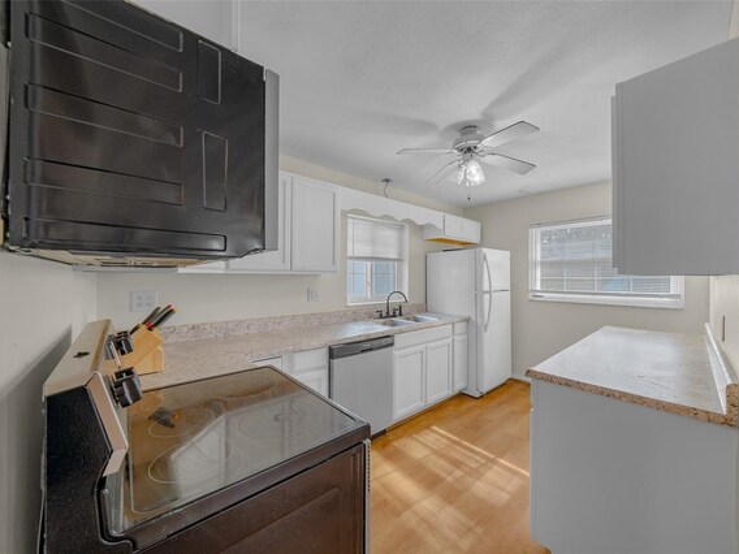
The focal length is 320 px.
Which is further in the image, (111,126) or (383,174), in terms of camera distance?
(383,174)

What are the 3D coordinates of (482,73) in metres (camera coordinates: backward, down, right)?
(-1.63, -1.04, 0.58)

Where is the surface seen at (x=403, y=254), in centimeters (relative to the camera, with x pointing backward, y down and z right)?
(-383, -27, 41)

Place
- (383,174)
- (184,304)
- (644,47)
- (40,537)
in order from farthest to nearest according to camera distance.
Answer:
(383,174) > (184,304) > (644,47) > (40,537)

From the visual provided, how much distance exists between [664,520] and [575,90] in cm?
204

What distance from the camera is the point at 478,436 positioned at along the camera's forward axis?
8.86ft

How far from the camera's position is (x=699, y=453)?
1.11 meters

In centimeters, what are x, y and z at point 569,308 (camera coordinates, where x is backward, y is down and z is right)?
(-366, 37, 231)

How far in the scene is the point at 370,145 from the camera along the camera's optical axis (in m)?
2.52

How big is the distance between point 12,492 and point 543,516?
1.90 metres

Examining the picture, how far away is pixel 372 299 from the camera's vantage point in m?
3.56

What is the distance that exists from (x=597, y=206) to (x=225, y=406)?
398 cm

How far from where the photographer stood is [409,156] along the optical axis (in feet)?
8.98

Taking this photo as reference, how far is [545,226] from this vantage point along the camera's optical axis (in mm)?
3860

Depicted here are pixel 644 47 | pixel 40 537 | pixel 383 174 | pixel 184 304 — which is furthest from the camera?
pixel 383 174

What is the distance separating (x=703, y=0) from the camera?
120cm

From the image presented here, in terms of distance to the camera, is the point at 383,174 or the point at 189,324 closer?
the point at 189,324

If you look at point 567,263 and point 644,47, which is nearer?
point 644,47

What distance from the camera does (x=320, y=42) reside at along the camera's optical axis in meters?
1.44

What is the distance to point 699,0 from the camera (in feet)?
3.92

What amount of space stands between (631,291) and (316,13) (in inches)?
149

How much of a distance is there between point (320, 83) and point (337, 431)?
1.73m

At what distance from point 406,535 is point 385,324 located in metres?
1.84
